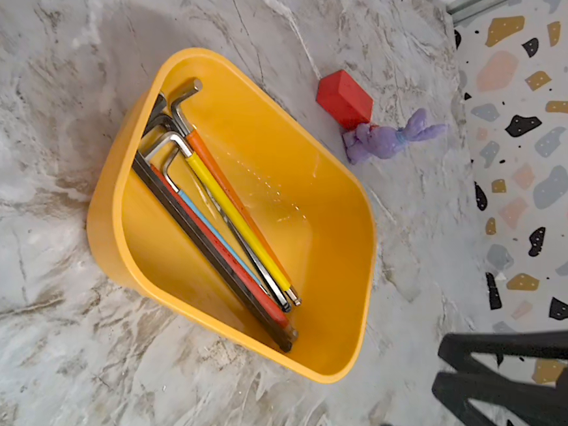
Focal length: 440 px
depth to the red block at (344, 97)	0.476 m
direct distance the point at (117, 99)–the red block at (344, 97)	0.249 m
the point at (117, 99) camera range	0.303 m
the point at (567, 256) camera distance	0.759 m
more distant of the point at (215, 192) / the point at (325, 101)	The point at (325, 101)
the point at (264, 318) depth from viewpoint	0.360 m
